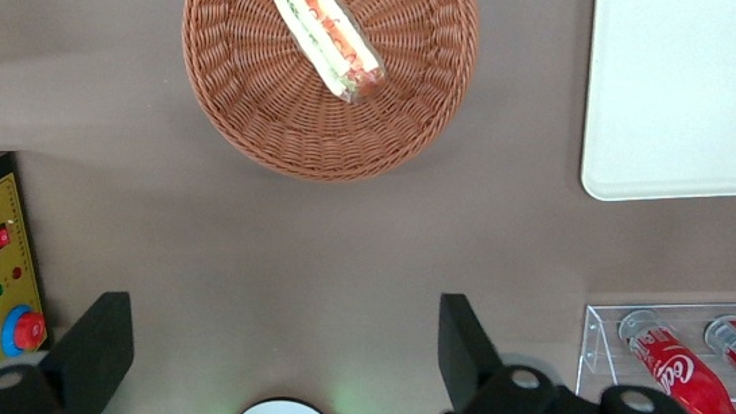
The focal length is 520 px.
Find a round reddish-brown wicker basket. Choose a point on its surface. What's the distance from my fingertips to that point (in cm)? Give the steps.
Where the fingertips would meet: at (289, 301), depth ≈ 16.3 cm
Round reddish-brown wicker basket: at (231, 73), depth ≈ 56.9 cm
Ahead = object depth − fingertip depth = 56.9 − 16.3 = 40.6 cm
Right of the fingertips ≈ -9.4 cm
Down from the fingertips ≈ -11.8 cm
Distance = √(ahead² + right² + down²) = √(40.6² + (-9.4)² + (-11.8)²) = 43.3 cm
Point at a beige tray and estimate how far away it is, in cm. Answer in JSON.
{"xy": [681, 73], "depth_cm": 56.8}
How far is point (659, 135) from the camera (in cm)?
58.8
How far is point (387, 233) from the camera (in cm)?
63.6
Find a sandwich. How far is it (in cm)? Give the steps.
Position in the image: (329, 34)
Edges: (301, 49), (348, 16)
Span in pixels = √((348 − 301)² + (49 − 16)²) = 57 px
Real span ≈ 5.3 cm
Depth = focal length × real span / span in pixels = 520 × 5.3 / 57 = 48.4 cm
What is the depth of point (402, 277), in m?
0.651
